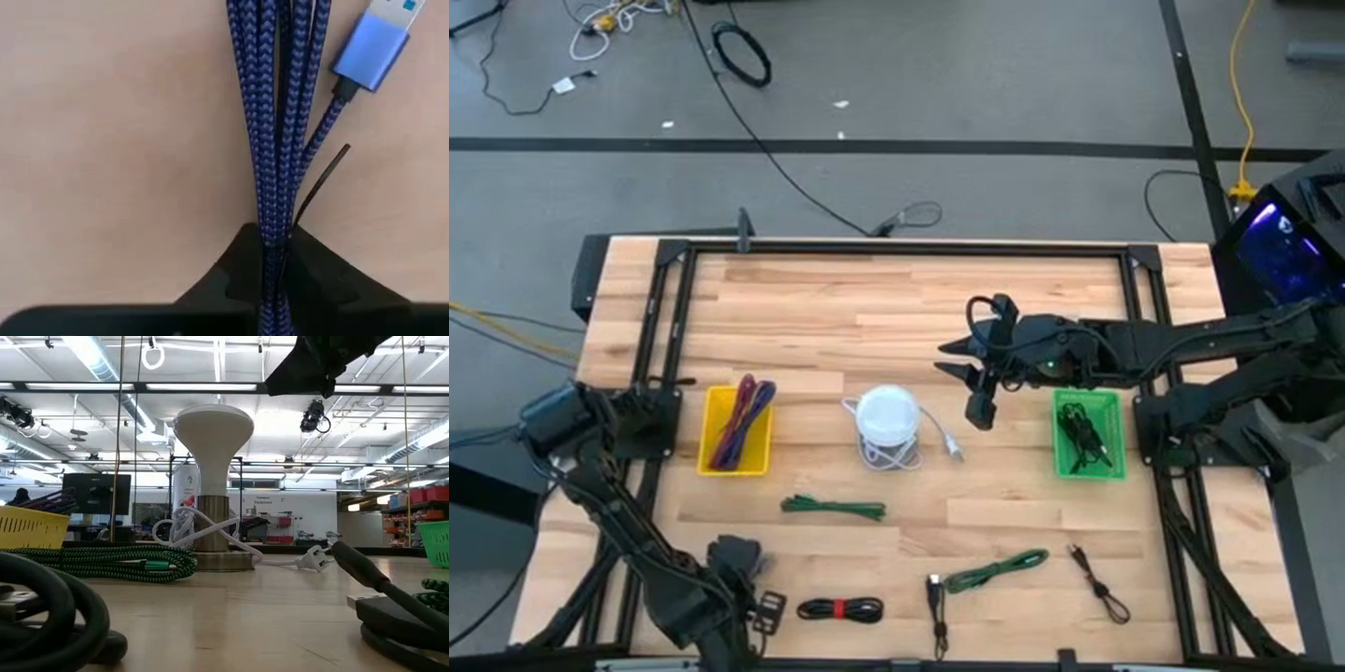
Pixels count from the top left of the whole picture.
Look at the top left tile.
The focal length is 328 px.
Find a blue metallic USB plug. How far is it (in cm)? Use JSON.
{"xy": [378, 45], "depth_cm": 9.3}
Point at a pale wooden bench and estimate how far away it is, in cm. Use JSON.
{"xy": [68, 151], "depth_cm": 10.5}
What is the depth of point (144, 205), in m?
0.111
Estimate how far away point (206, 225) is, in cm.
11.4
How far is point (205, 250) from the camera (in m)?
0.118
